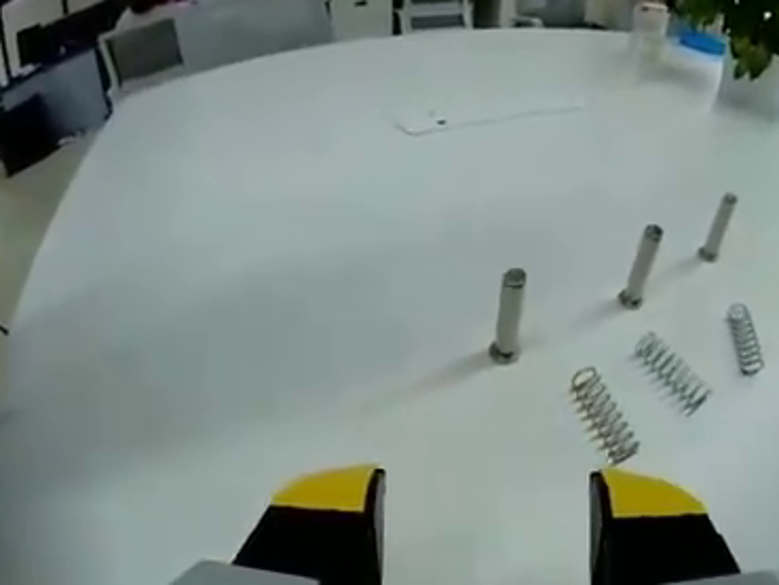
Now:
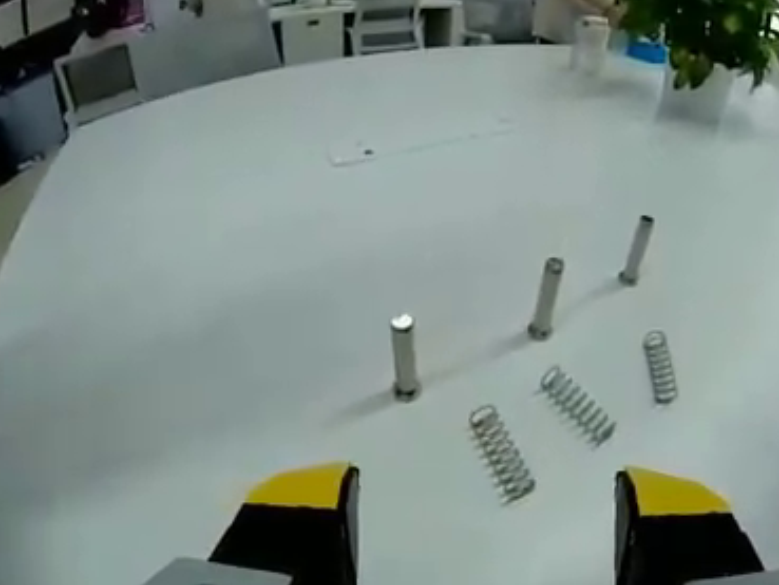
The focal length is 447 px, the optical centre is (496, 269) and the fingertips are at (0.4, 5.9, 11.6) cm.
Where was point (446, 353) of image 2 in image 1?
[543, 316]
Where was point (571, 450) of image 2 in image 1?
[667, 415]
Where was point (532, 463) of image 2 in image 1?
[635, 425]
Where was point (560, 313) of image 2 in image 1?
[652, 282]
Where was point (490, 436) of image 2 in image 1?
[593, 398]
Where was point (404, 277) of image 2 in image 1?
[485, 245]
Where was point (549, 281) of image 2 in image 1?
[647, 248]
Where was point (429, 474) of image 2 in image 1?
[530, 436]
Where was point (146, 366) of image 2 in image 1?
[204, 331]
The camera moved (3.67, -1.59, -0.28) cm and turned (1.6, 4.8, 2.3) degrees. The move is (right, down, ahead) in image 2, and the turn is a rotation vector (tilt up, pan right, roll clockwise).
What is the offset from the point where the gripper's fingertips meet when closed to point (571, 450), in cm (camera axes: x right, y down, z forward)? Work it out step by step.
In image 1: (667, 415)
Lens distortion: too large to triangulate
Estimated depth ≈ 22.7 cm
Right of the camera ≈ 4.1 cm
Down from the camera ≈ 9.9 cm
From the fingertips = (right, down, depth) − fingertips = (4.1, 9.9, 22.7) − (0.4, 5.9, 11.6) = (3.7, 4.0, 11.1) cm
If I closed now, would that point be between the fingertips? no
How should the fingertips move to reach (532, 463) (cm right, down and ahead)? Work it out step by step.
In image 1: (635, 425)
Lens distortion: too large to triangulate
Estimated depth ≈ 21.9 cm
Right of the camera ≈ 1.9 cm
Down from the camera ≈ 10.2 cm
From the fingertips = (right, down, depth) − fingertips = (1.9, 10.2, 21.9) − (0.4, 5.9, 11.6) = (1.5, 4.3, 10.3) cm
If I closed now, would that point be between the fingertips? no
